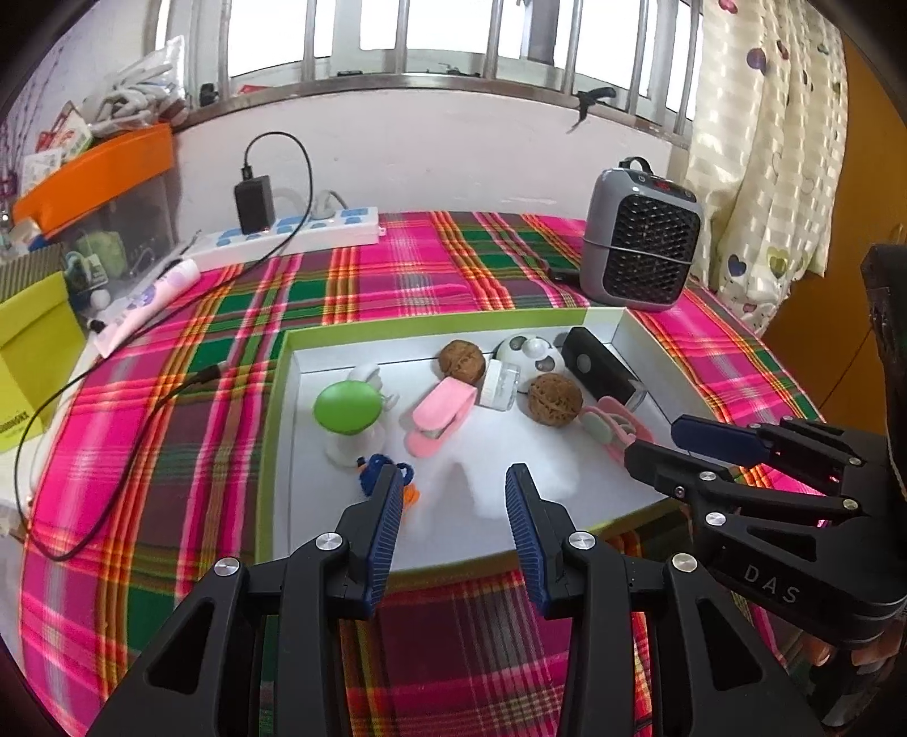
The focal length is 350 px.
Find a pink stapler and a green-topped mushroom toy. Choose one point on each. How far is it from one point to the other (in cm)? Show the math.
Pink stapler: at (448, 402), depth ~ 17.5 cm
Green-topped mushroom toy: at (347, 407), depth ~ 15.8 cm
Offset in the image plane ~ 4.7 cm
Depth offset = 17.5 - 15.8 = 1.7 cm
Distance = sqrt(offset in the image plane**2 + depth offset**2) = sqrt(4.7**2 + 1.7**2) = 5.0 cm
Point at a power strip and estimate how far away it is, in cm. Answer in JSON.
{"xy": [354, 226], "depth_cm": 34.9}
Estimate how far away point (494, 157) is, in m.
0.47
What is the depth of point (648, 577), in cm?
6.4
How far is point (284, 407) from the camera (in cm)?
17.0
